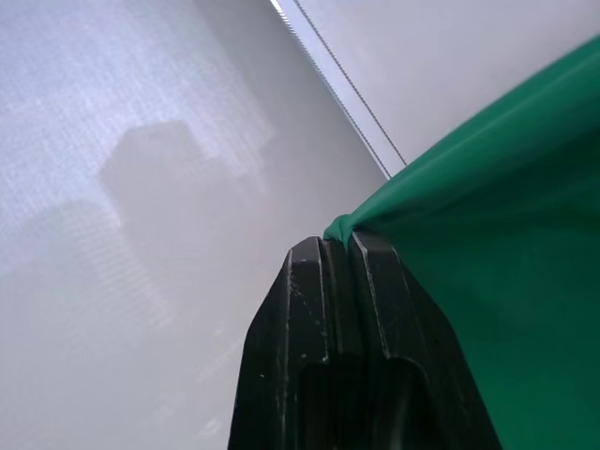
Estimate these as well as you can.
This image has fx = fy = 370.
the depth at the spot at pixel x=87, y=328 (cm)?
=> 45.0 cm, roughly.
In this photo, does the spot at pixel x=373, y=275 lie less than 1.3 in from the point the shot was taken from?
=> No
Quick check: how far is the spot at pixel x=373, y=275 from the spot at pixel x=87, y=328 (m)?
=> Around 0.485 m, point to point.
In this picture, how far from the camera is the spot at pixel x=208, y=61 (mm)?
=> It's 489 mm away.
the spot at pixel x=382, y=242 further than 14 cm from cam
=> No
